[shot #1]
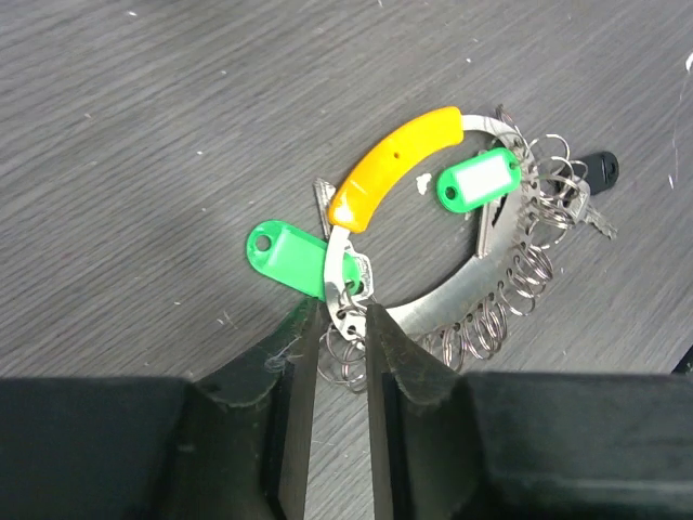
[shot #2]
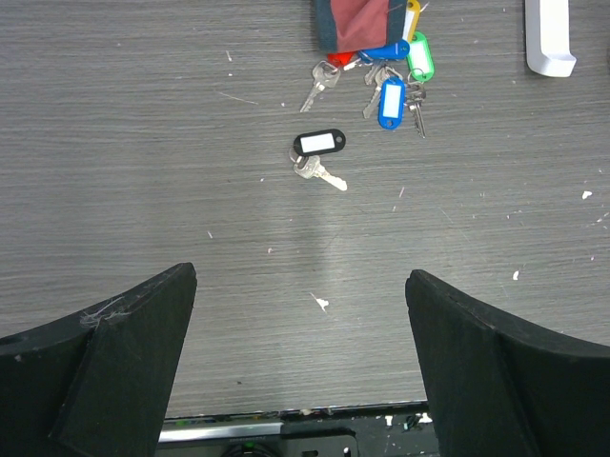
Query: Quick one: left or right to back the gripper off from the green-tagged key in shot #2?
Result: Left
